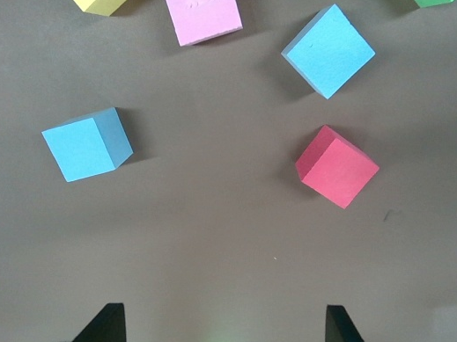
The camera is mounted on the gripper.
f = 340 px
Query: Toward the light blue block at 328,50, does the pink block at 333,167 need to move up or down in the image?
Result: up
Query: Is the light blue block at 328,50 left of the robot's gripper in this frame?
Result: no
Query: Along the image's horizontal axis, which side of the jaws does the pink block at 333,167 fall on?
Result: right
